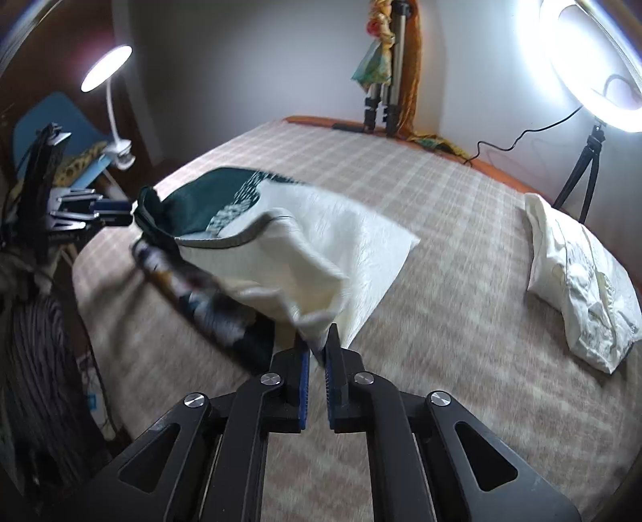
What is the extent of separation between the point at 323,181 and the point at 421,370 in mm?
258

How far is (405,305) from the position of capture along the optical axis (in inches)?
7.46

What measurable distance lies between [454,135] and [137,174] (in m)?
1.64

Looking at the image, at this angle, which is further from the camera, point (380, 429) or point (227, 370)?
point (227, 370)

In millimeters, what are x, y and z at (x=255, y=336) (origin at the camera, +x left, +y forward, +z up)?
(41, 163, -48)

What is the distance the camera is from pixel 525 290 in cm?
18.3

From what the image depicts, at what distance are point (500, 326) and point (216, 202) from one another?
32.6 cm

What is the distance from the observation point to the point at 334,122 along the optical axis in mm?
510

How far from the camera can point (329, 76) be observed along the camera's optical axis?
458 millimetres

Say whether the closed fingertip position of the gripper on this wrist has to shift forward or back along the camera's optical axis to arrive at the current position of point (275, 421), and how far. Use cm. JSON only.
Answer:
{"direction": "back", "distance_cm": 6.5}

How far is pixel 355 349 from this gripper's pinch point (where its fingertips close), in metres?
0.05

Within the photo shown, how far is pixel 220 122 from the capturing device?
2.626 feet

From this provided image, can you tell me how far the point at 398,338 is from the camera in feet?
0.56

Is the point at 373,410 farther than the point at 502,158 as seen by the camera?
No

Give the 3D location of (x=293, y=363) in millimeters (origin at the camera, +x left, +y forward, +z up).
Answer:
(8, 90, -37)

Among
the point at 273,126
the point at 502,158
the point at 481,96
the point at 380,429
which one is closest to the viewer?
the point at 380,429

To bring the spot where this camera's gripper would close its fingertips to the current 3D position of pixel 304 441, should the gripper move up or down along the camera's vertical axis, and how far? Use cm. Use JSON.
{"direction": "down", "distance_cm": 7.2}

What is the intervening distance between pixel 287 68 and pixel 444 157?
0.47 meters

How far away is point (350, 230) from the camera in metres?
0.22

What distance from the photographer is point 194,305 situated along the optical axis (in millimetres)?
183

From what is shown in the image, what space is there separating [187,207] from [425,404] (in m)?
0.31

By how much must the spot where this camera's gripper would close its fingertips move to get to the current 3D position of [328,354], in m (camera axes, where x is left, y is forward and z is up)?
(-0.004, -0.034, 0.001)

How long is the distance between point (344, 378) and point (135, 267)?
0.909 feet

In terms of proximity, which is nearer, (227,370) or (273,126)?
(227,370)

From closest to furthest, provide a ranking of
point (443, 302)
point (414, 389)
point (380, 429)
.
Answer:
point (380, 429) → point (414, 389) → point (443, 302)

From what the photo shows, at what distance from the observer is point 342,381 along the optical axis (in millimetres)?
79

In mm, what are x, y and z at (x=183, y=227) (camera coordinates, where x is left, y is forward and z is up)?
(154, 258, 46)
